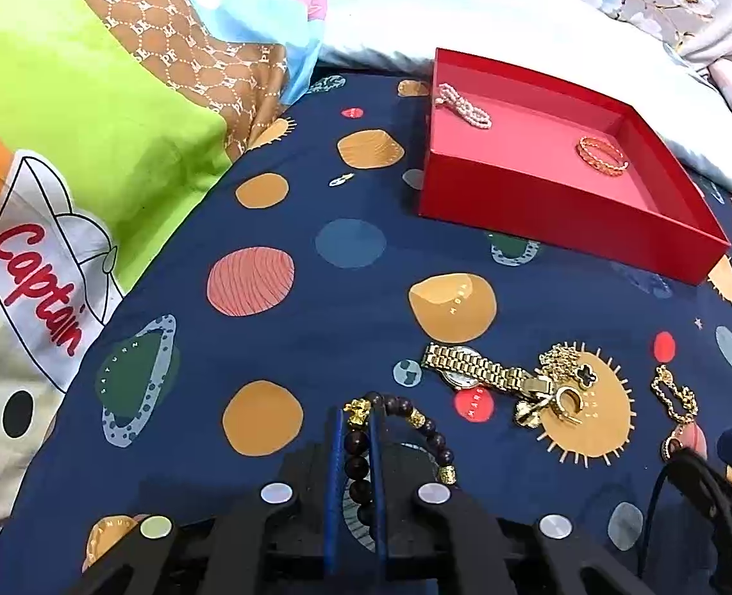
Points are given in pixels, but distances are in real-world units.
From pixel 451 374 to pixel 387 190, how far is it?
0.140 metres

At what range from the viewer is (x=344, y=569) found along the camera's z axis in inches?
4.96

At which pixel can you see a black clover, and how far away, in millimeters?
(588, 375), 187 millimeters

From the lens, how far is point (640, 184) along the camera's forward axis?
1.043 feet

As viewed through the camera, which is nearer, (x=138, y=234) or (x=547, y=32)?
(x=138, y=234)

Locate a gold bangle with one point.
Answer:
(602,155)

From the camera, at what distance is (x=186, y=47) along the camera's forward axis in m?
0.264

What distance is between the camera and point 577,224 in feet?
0.734

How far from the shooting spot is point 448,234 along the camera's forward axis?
24.1 cm

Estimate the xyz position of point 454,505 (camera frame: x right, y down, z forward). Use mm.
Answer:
(18, 41, 69)

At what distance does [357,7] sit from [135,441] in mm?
611

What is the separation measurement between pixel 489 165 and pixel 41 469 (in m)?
0.289

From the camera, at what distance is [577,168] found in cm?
31.4

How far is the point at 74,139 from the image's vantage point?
0.492 ft

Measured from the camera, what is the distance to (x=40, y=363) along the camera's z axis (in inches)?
6.06

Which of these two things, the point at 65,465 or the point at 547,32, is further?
the point at 547,32

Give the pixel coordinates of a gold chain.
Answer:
(675, 395)

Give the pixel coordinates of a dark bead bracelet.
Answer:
[422, 421]

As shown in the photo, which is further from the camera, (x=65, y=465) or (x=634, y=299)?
(x=634, y=299)

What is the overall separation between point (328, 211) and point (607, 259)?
0.196m

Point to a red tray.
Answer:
(566, 219)

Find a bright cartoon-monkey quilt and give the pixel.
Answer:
(2, 187)

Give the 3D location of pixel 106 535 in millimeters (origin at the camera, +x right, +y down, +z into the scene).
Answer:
(-111, 100, 118)
